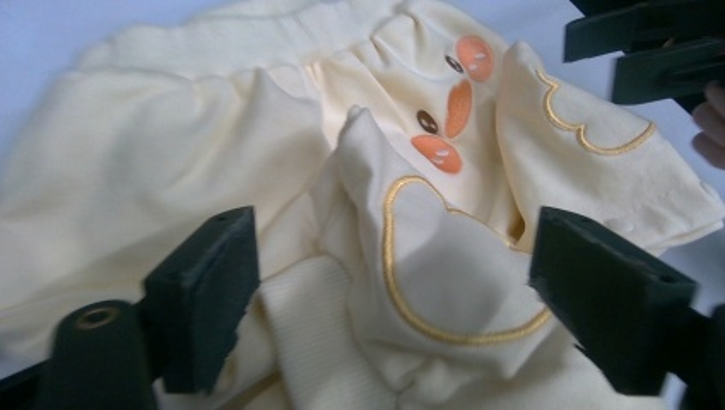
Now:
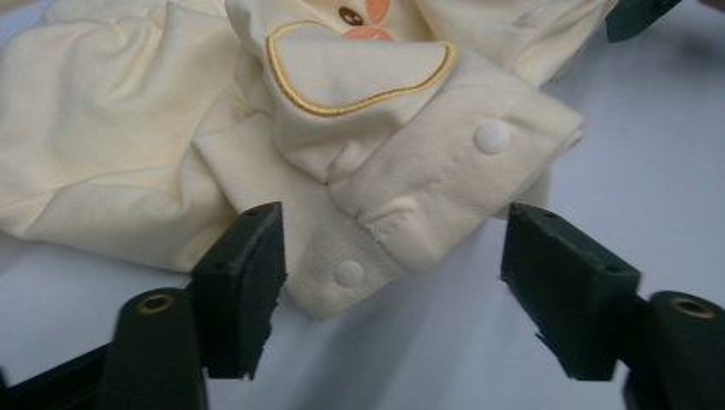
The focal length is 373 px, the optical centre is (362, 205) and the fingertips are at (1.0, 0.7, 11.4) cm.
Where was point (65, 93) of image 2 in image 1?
[119, 164]
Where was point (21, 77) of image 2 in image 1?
[69, 131]
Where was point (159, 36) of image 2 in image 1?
[241, 113]
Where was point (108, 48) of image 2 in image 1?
[183, 119]
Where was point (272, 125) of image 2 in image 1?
[349, 287]
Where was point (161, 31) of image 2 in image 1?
[244, 107]
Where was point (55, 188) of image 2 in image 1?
[72, 290]
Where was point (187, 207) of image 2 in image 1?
[240, 384]
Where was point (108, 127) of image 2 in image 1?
[159, 226]
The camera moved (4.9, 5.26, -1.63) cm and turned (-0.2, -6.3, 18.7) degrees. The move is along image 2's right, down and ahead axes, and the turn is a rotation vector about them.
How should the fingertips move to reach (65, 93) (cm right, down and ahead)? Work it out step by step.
Same point in image 1: (119, 164)
Lens distortion: small
With the camera's turn undone = (119, 164) rotated by (0.2, 6.3, -18.7) degrees = (173, 234)
Disparity in y = 234 − 93 = 141 px
Pixels from centre = 234 − 205 = 29 px
Depth = (focal length × move down − pixels from centre × move ahead) / disparity = (373 × 5.26 − 29 × (-1.63)) / 141 = (1961.98 − (-47.27)) / 141 = 2009.25 / 141 = 14.2 cm
Right of the camera ≈ -11.4 cm
Down from the camera ≈ -4.4 cm
Offset = (right, down, depth) − fingertips = (-11.4, -4.4, 14.2) − (1.0, 0.7, 11.4) = (-12.4, -5.1, 2.8) cm
Between the fingers? no
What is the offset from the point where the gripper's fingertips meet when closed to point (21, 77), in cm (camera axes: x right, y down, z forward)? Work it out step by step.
Same point in image 1: (69, 131)
Lens distortion: small
With the camera's turn undone = (69, 131) rotated by (0.2, 6.3, -18.7) degrees = (122, 220)
Disparity in y = 220 − 77 = 143 px
Pixels from centre = 220 − 205 = 15 px
Depth = (focal length × move down − pixels from centre × move ahead) / disparity = (373 × 5.26 − 15 × (-1.63)) / 143 = (1961.98 − (-24.45)) / 143 = 1986.43 / 143 = 13.9 cm
Right of the camera ≈ -12.9 cm
Down from the camera ≈ -4.8 cm
Offset = (right, down, depth) − fingertips = (-12.9, -4.8, 13.9) − (1.0, 0.7, 11.4) = (-13.9, -5.5, 2.5) cm
Between the fingers? no
